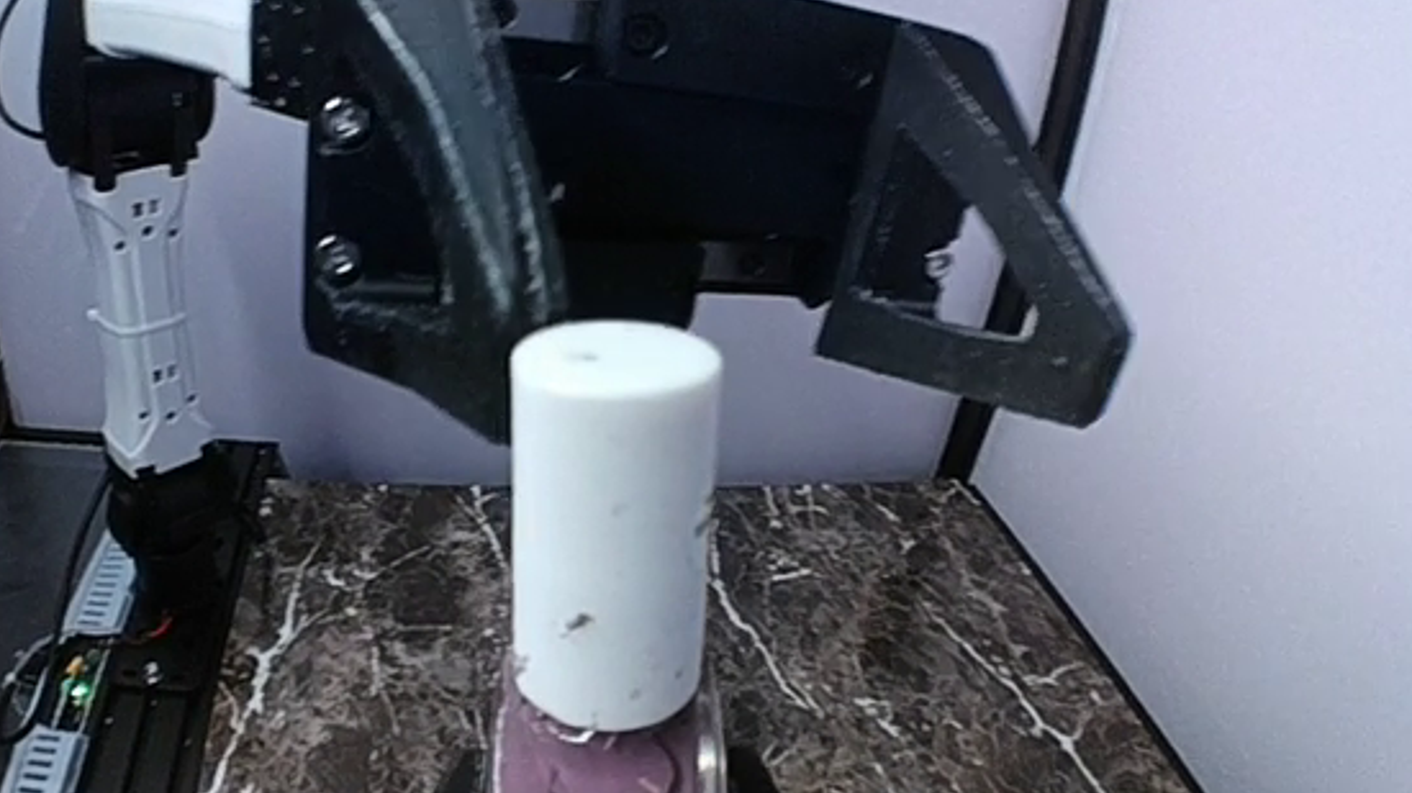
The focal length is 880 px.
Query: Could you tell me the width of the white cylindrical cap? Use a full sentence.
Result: The breadth of the white cylindrical cap is about 1.4 centimeters.
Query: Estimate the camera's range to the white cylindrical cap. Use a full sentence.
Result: Judging by eye, the white cylindrical cap is 5.9 centimeters from the camera.
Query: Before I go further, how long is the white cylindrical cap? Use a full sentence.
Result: The length of the white cylindrical cap is about 3.3 centimeters.
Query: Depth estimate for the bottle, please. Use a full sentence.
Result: From the lens, the bottle is about 6.8 centimeters away.
